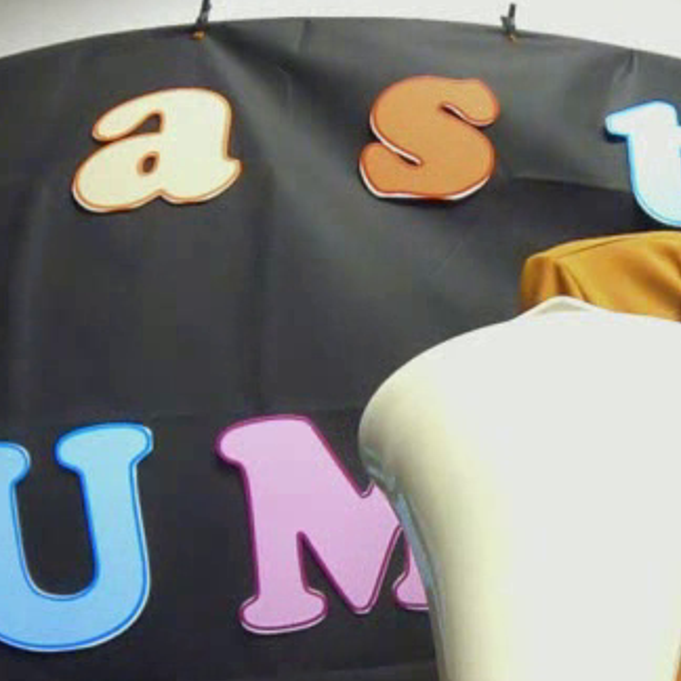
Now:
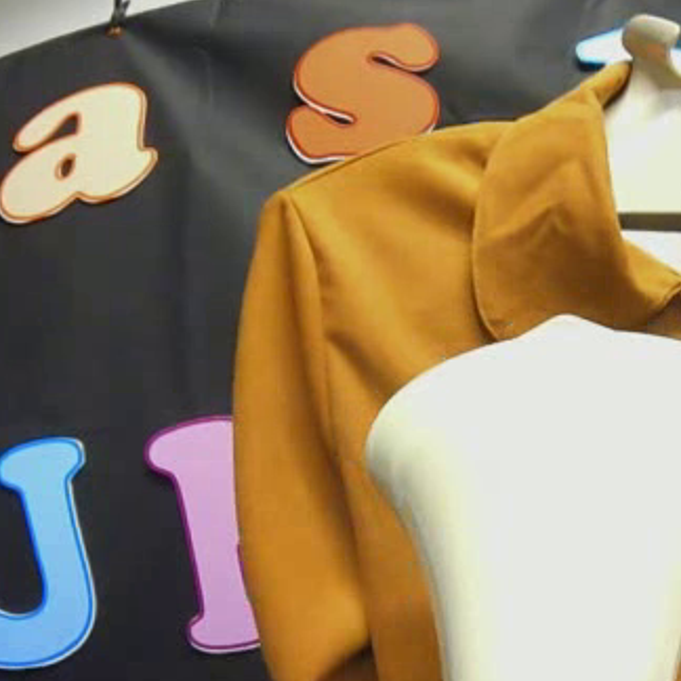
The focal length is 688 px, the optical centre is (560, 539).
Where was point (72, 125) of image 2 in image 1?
[155, 122]
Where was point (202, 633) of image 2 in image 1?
[255, 615]
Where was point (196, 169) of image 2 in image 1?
[278, 186]
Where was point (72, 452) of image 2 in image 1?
[140, 439]
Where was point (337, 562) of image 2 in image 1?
hidden
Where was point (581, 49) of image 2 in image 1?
[610, 121]
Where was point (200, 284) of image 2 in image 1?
[276, 295]
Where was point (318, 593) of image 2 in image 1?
hidden
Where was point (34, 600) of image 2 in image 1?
[82, 581]
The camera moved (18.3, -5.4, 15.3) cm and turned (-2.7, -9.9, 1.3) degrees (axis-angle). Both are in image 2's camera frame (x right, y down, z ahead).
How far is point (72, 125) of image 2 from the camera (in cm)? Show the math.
In image 1: (155, 122)
Lens distortion: too large to triangulate
Depth ≈ 56.1 cm
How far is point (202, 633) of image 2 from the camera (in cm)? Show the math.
In image 1: (255, 615)
Lens distortion: too large to triangulate
Depth ≈ 75.4 cm
